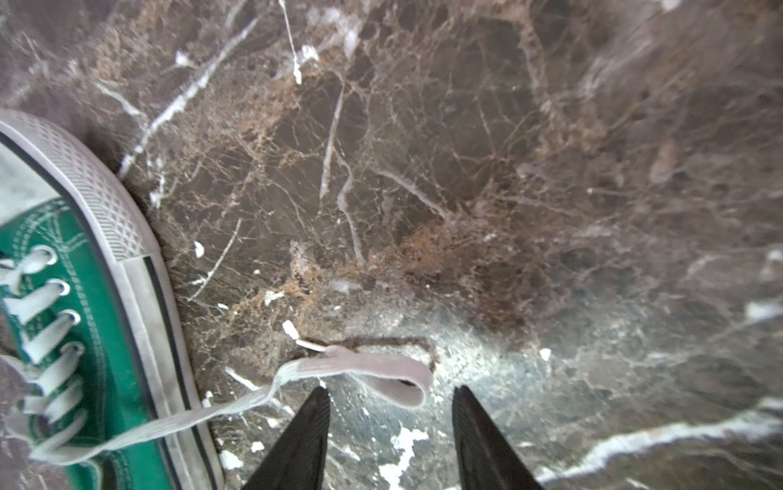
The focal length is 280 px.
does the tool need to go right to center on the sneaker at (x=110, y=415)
No
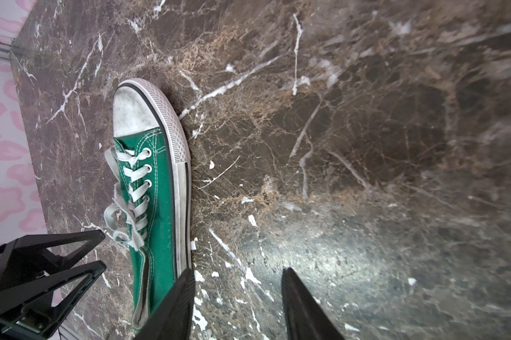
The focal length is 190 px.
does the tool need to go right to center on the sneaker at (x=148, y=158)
No
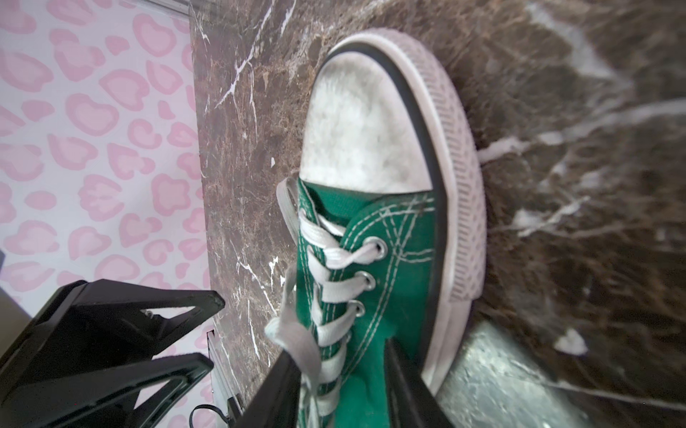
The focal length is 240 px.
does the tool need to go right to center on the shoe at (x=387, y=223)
Yes
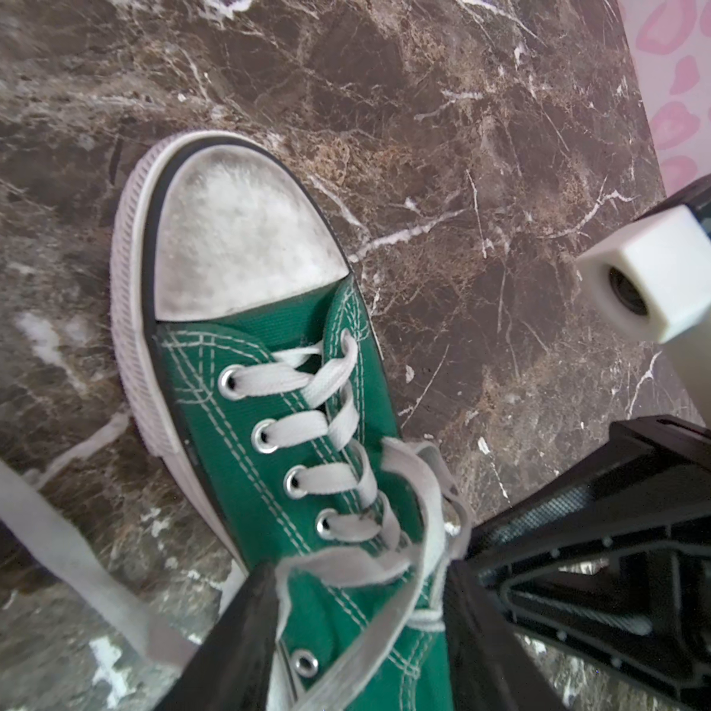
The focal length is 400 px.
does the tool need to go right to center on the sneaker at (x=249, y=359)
No
